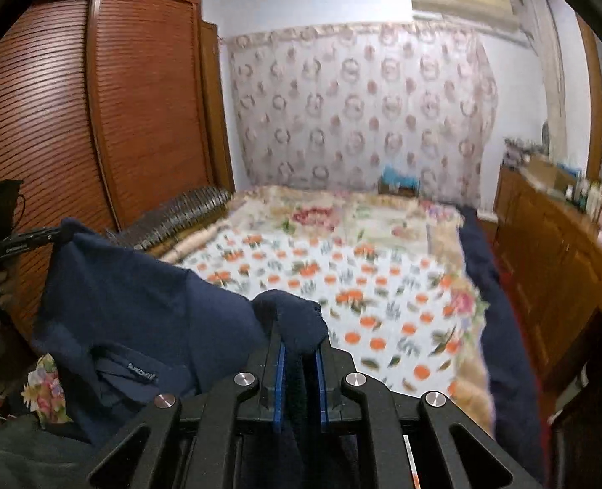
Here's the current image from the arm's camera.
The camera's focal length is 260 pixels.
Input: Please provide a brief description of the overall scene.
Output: The photo shows an indoor room with floral fabrics spread over a large surface, a patterned curtain on the far wall and wooden furniture on both sides. In the foreground, a dark gripper is positioned at a piece of dark blue fabric.
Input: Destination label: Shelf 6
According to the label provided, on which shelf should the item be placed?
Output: Shelf 6
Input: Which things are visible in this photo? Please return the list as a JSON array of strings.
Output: ["robot gripper", "dark blue garment", "bed", "floral sheets", "patterned curtain", "wooden cabinet with slatted doors", "wooden sideboard", "small blue item"]
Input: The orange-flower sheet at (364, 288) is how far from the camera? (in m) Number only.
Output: 0.38
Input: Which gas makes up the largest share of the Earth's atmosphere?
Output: Nitrogen
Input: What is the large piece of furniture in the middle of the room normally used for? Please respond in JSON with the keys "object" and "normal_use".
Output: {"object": "bed", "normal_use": "sleeping and resting"}
